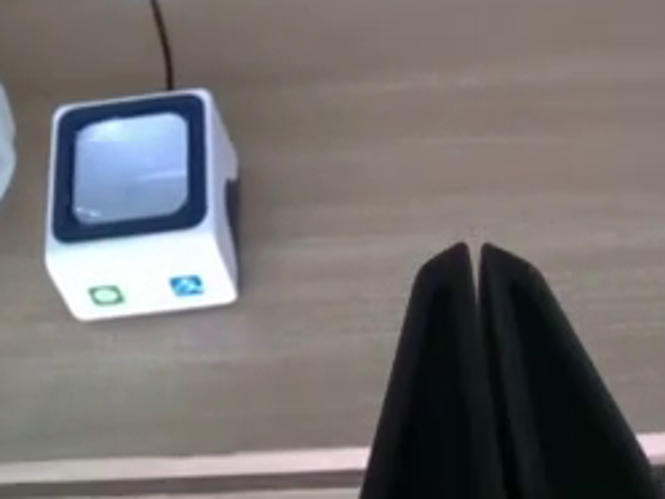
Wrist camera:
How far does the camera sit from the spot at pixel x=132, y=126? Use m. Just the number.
0.443
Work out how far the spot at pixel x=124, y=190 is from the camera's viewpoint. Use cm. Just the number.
42.5
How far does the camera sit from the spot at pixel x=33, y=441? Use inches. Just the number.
16.0
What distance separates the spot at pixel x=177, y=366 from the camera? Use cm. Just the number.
42.4
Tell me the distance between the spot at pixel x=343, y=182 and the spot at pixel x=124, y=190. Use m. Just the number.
0.120
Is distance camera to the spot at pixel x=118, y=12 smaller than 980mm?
yes
